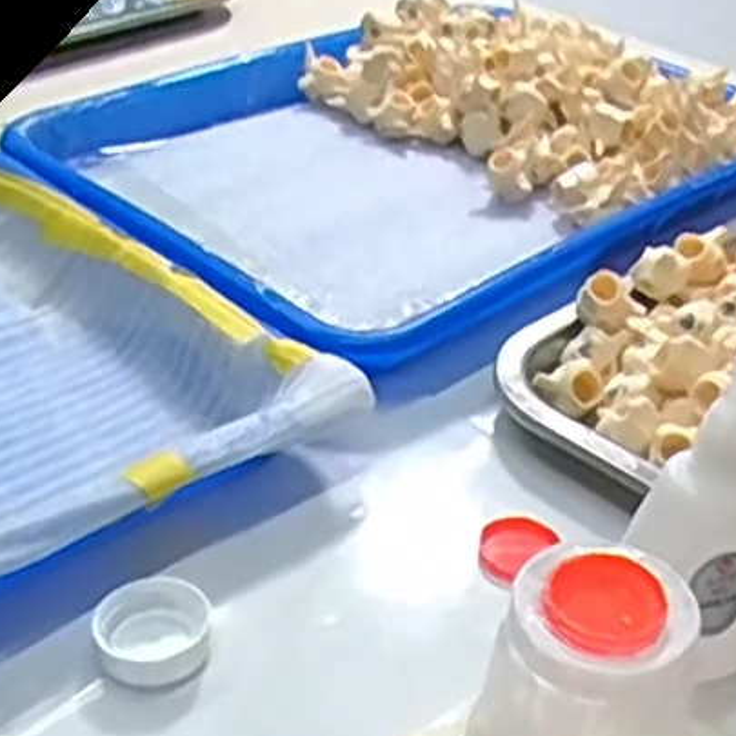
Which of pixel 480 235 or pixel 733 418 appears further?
pixel 480 235

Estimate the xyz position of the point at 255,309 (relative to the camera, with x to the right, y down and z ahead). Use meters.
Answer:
(-0.039, -0.020, 0.417)

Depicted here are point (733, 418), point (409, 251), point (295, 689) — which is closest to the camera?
point (733, 418)

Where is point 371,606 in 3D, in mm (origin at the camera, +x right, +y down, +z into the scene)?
(1, 69, 334)

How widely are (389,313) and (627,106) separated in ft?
0.616

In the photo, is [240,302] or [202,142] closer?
[240,302]

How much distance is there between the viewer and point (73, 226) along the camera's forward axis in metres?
0.464

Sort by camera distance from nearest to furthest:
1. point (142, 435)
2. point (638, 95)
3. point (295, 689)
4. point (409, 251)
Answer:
point (295, 689) → point (142, 435) → point (409, 251) → point (638, 95)

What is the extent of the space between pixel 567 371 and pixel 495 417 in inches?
1.22

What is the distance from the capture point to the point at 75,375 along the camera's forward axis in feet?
1.383

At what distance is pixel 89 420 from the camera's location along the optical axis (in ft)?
1.312

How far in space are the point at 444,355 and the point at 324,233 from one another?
10.1cm

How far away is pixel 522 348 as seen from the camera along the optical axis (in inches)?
16.49

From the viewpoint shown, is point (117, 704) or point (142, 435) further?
point (142, 435)

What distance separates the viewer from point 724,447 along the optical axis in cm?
27.7

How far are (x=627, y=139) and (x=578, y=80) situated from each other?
4.3 centimetres

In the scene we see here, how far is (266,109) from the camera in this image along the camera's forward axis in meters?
0.619

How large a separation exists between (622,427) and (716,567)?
97mm

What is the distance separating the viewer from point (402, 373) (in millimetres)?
421

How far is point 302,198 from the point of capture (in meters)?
0.530

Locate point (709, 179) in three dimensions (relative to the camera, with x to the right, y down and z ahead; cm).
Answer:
(15.2, -8.4, 51.4)

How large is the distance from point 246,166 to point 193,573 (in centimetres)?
26.7

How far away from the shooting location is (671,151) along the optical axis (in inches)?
20.84
